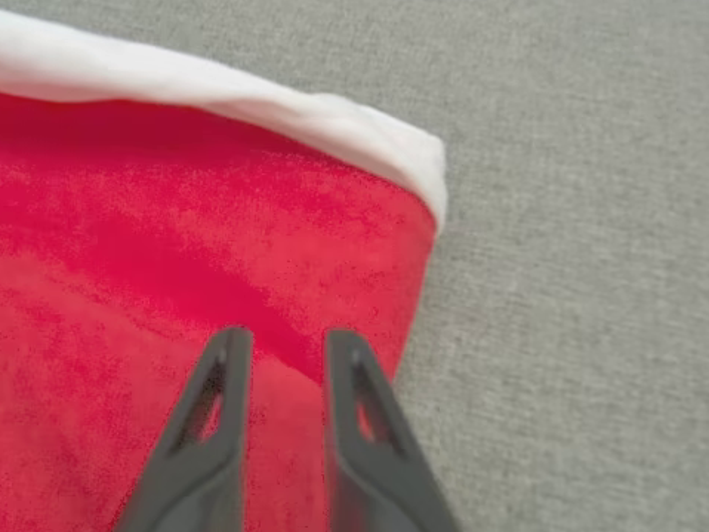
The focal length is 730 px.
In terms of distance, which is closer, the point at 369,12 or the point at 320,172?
the point at 320,172

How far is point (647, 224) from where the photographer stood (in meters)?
0.193

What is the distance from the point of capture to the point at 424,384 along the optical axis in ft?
0.533

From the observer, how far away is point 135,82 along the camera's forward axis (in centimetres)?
15.4

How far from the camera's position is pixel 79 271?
0.164m

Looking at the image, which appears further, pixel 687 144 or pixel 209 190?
pixel 687 144

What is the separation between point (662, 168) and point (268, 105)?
0.367 ft

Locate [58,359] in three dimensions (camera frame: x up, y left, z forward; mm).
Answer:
(-20, 63, 150)

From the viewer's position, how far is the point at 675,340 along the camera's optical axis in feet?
0.568

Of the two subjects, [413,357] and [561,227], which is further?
[561,227]

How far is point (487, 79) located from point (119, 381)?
14.2cm

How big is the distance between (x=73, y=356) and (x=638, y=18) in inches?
8.34

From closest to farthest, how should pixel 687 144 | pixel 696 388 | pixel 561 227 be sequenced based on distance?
pixel 696 388
pixel 561 227
pixel 687 144

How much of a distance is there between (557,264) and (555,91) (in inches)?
2.61

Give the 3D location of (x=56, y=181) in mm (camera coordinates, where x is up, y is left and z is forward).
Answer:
(21, 72, 171)

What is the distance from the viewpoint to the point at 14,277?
0.527 feet

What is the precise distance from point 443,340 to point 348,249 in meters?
0.030

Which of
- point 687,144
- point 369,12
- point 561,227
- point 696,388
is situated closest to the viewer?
point 696,388

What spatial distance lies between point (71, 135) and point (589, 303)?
13.1 centimetres

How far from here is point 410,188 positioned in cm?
17.3

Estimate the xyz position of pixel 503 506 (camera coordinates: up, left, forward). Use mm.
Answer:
(-49, -30, 148)

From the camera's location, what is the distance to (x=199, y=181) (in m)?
0.172

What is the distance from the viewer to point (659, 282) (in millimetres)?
183
